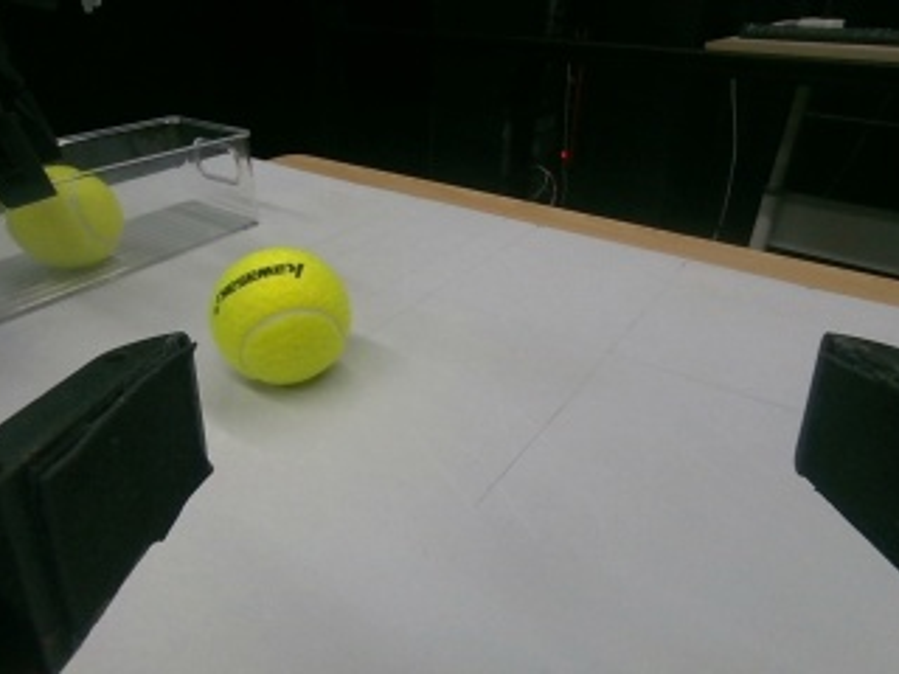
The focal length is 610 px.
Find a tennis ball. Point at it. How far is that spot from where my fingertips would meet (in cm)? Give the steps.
Where the fingertips would meet: at (496, 372), depth ≈ 11.2 cm
Tennis ball: at (282, 301), depth ≈ 26.5 cm
Ahead = object depth − fingertip depth = 26.5 − 11.2 = 15.3 cm
Right of the fingertips ≈ -8.1 cm
Down from the fingertips ≈ -2.1 cm
Straight-line distance = √(ahead² + right² + down²) = √(15.3² + (-8.1)² + (-2.1)²) = 17.4 cm
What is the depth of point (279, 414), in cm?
28.1
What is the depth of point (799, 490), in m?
0.241
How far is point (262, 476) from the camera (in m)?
0.246
